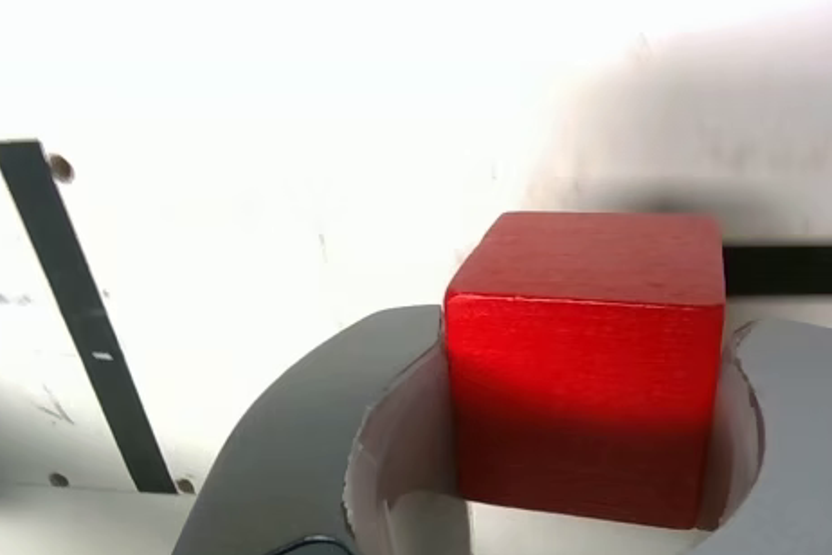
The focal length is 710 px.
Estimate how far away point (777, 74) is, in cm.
17.9
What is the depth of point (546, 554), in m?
0.281
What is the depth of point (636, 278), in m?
0.106
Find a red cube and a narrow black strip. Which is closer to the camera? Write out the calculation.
Red cube: at (584, 316), depth ≈ 10.0 cm
Narrow black strip: at (20, 161), depth ≈ 23.4 cm
Comparison: 10.0 < 23.4
Closer: red cube
